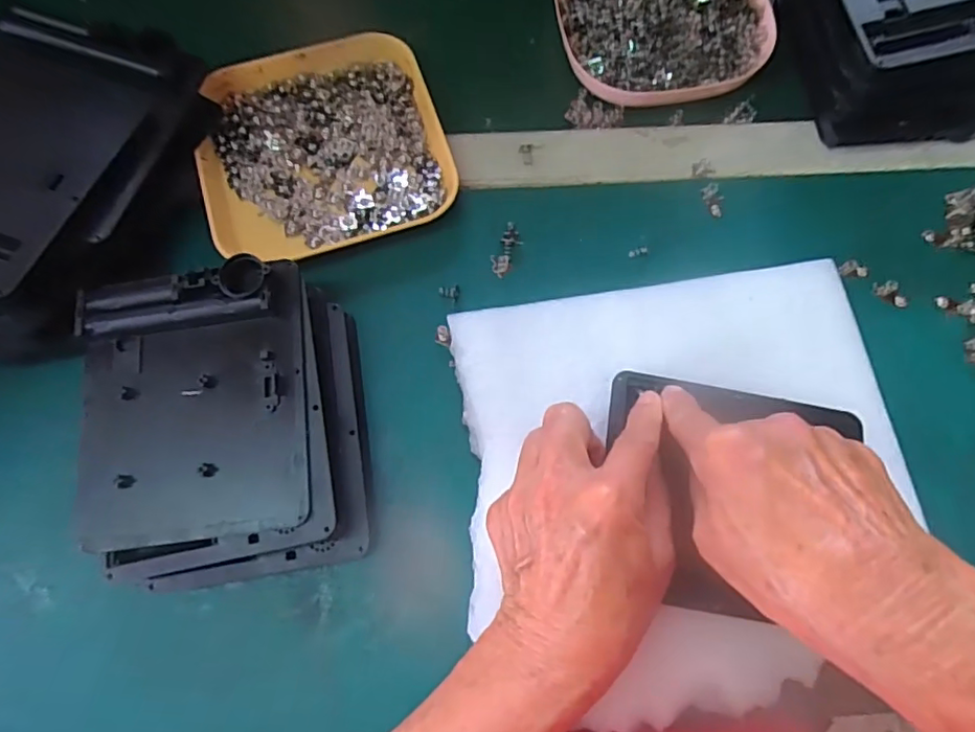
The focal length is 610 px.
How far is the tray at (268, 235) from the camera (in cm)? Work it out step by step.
Edges: (198, 179), (438, 120)
True span ≈ 15.3 cm
Apparent span = √((438 − 198)² + (179 − 120)²) = 247 px
Distance from the camera = focal length × true span ÷ apparent span = 610 × 15.3 ÷ 247 = 37.8 cm
